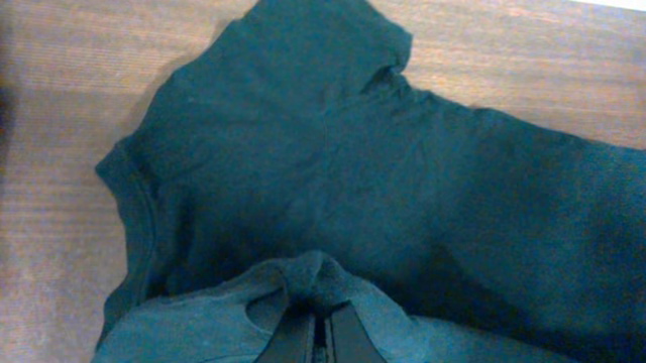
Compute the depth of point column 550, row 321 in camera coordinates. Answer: Along the camera's viewing axis, point column 550, row 321 is 10.7 in out.
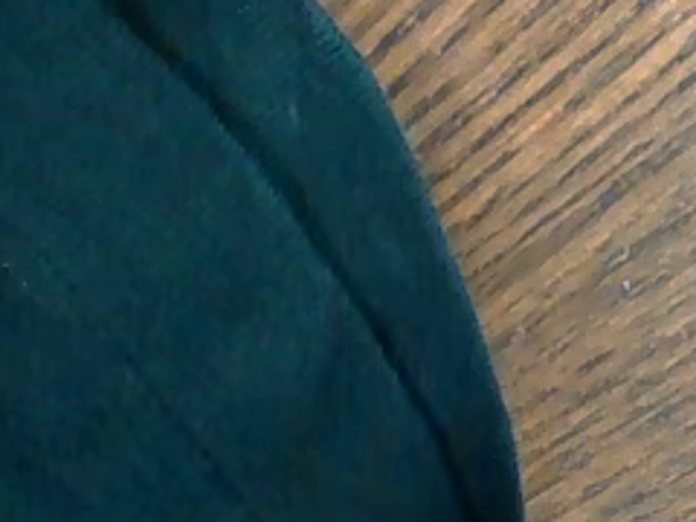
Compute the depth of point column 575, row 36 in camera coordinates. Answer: Along the camera's viewing axis, point column 575, row 36 is 2.7 in out.
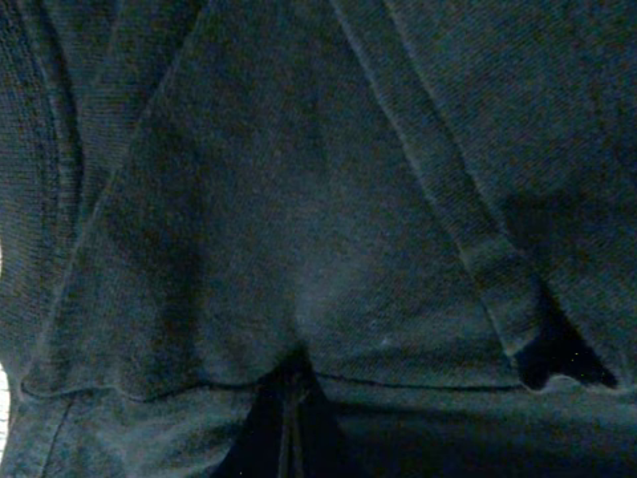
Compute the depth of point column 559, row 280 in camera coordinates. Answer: Along the camera's viewing axis, point column 559, row 280 is 3.6 in out.
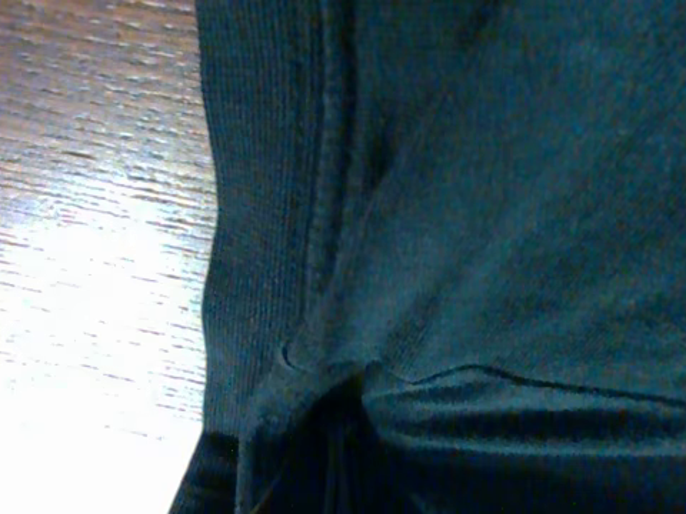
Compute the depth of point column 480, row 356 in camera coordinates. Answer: Along the camera's viewing axis, point column 480, row 356 is 3.7 in out.
